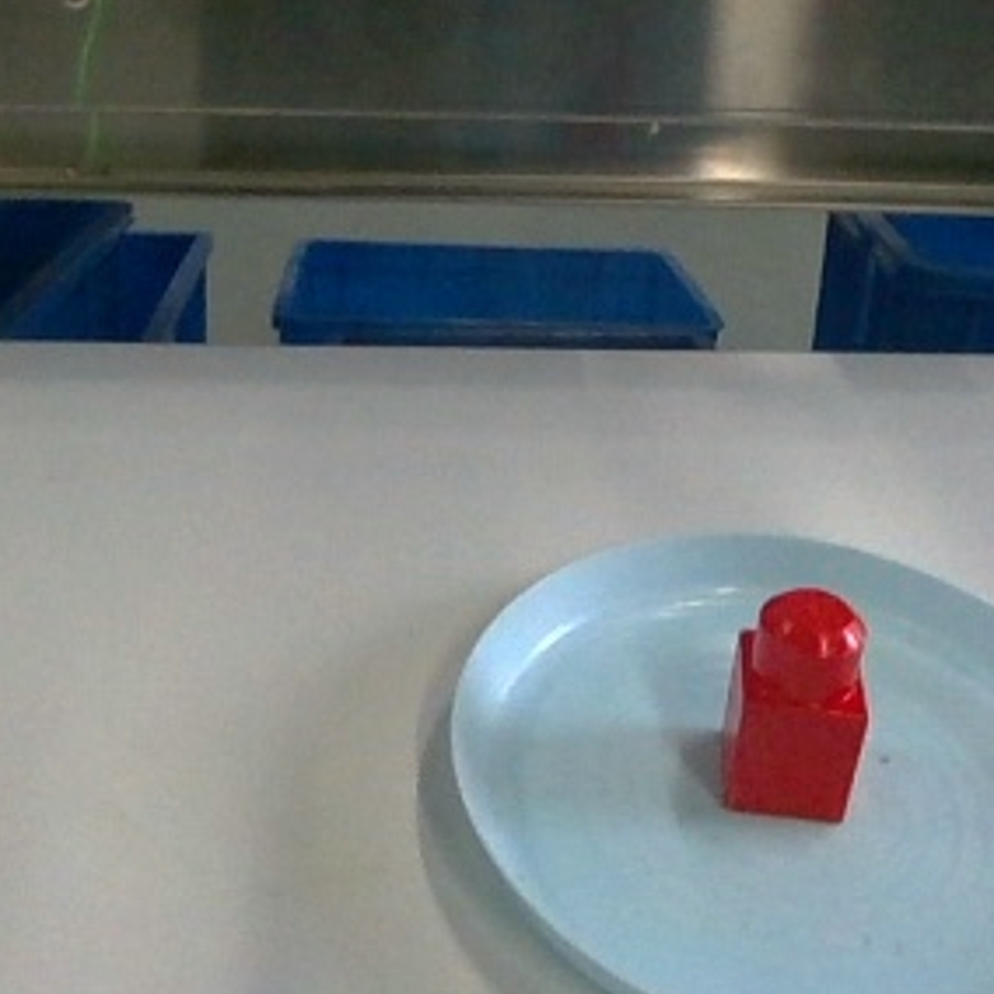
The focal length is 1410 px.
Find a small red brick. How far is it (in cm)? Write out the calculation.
Position in the image: (792, 712)
Edge pixels: (789, 816), (814, 589)
Span in pixels = √((814 − 789)² + (816 − 589)²) = 228 px
Actual span ≈ 6.0 cm
Depth = focal length × actual span / span in pixels = 1410 × 6.0 / 228 = 37.1 cm
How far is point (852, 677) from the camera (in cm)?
34.5
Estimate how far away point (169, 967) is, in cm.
32.6
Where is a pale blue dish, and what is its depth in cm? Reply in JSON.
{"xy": [799, 939], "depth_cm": 33.1}
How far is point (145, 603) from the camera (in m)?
0.443
